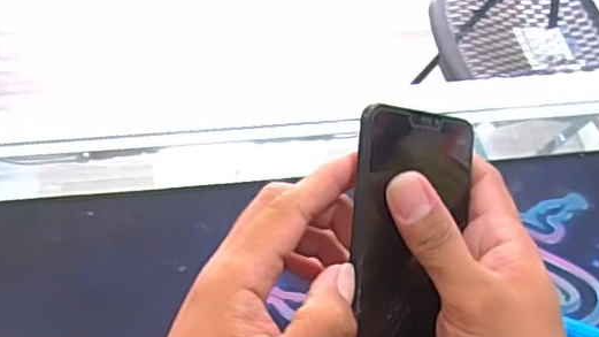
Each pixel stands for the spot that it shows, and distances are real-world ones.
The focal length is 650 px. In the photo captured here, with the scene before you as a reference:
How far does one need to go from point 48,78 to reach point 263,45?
2.263 ft

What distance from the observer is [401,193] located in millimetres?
292

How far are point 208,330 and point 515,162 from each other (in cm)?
27.1

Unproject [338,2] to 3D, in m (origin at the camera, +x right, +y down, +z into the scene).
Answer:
(0.134, -0.565, 2.308)

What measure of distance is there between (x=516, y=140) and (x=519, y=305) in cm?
165.4

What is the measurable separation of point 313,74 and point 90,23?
0.762 meters

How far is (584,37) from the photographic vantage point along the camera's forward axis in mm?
1590

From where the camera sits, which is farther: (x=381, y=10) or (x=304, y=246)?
(x=381, y=10)

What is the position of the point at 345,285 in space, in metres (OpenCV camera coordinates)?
(0.020, 0.050, 0.276)

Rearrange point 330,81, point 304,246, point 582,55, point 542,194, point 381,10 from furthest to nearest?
point 381,10, point 330,81, point 582,55, point 542,194, point 304,246

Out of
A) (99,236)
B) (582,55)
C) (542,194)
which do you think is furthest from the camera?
(582,55)

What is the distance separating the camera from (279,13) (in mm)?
2294

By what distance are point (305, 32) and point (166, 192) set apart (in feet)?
6.142

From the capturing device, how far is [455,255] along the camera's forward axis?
0.927ft

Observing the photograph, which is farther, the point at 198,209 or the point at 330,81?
the point at 330,81

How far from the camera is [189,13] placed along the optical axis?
7.388 feet

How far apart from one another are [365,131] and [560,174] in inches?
8.77

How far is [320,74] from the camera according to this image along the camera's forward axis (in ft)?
6.813

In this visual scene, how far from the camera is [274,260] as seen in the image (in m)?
0.282

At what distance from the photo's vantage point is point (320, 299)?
0.263 metres

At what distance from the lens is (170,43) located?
7.044ft

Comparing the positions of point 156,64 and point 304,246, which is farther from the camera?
point 156,64

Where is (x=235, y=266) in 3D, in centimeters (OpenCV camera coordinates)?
(-2.7, 4.2, 27.4)
